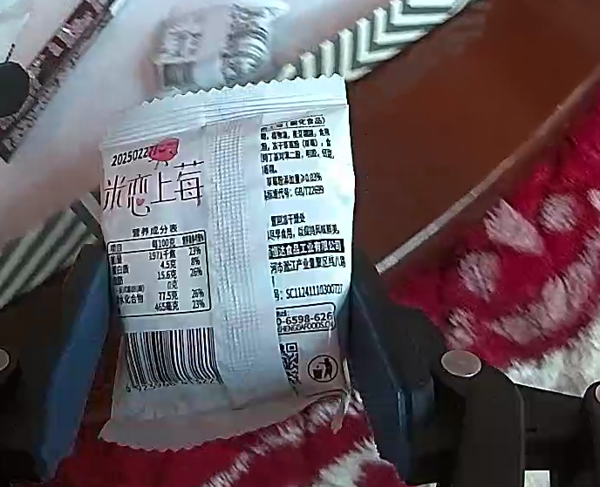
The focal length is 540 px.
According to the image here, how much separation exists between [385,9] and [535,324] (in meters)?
0.15

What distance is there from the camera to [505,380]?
0.262ft

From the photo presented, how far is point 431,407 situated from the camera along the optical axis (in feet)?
0.26

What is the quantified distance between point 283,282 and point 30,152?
184 millimetres

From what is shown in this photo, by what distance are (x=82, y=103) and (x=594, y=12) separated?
289 millimetres

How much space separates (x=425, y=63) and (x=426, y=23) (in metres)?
0.02

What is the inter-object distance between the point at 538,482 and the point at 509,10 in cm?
23.2

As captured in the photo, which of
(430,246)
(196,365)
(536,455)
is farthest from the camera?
(430,246)

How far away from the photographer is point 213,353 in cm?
10.7

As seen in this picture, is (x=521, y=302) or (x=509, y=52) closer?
(x=521, y=302)

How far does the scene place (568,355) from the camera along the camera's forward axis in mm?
198

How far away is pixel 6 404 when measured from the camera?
7.0 centimetres

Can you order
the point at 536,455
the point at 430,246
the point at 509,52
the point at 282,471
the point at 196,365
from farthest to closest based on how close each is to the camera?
the point at 509,52 > the point at 430,246 > the point at 282,471 > the point at 196,365 > the point at 536,455

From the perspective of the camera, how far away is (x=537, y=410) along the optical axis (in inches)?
3.13

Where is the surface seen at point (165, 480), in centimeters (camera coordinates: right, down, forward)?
(-4.9, 9.6, 19.5)

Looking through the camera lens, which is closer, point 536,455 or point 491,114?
point 536,455

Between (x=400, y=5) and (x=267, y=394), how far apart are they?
177mm

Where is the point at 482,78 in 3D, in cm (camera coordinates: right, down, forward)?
(9.1, -7.6, 24.3)

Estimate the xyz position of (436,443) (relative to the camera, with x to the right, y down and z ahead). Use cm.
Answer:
(2.1, 3.0, 7.4)

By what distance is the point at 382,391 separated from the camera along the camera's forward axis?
0.285 ft

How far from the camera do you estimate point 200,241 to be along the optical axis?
11.0 cm

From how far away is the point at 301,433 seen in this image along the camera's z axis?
20.6 centimetres

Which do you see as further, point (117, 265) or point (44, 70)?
point (44, 70)
